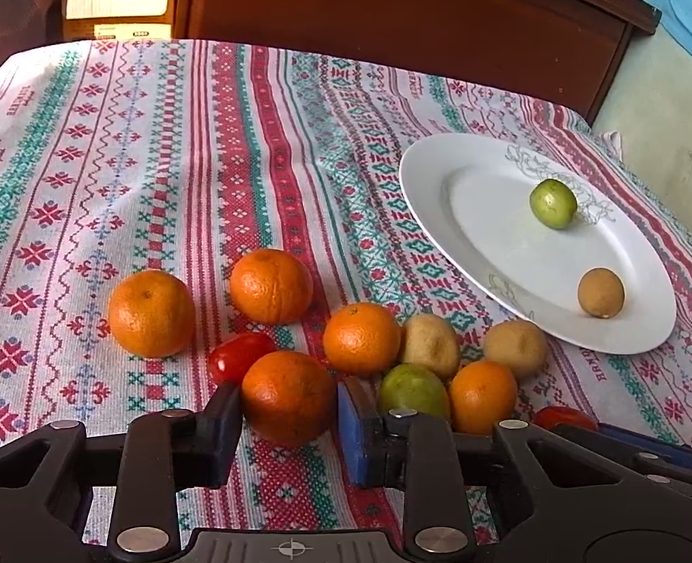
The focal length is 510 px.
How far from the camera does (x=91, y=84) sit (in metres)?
0.316

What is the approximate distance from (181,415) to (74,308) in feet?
0.358

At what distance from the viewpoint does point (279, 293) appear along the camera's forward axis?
19.7 centimetres

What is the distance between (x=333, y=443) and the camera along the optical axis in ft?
0.579

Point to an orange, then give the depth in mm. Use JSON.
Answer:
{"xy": [288, 396], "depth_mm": 141}

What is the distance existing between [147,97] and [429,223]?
0.214 meters

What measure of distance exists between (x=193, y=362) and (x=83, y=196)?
11.5 centimetres

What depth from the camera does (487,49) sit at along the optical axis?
0.445 meters

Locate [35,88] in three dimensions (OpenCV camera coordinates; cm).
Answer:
(-21.5, -13.6, 29.0)

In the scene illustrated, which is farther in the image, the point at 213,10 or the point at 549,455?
the point at 213,10

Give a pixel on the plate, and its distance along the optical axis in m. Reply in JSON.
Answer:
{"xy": [470, 234], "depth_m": 0.289}

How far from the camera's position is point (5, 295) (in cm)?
17.8

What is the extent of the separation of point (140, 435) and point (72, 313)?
116 mm

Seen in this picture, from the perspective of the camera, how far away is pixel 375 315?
0.642 feet

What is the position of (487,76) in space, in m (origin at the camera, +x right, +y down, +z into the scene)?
(0.145, -0.202, 0.468)

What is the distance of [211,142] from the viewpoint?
0.977 feet

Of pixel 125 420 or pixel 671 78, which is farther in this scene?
pixel 671 78

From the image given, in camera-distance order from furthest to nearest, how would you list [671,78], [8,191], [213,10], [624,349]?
[671,78] > [213,10] > [624,349] > [8,191]

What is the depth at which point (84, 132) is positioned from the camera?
277mm
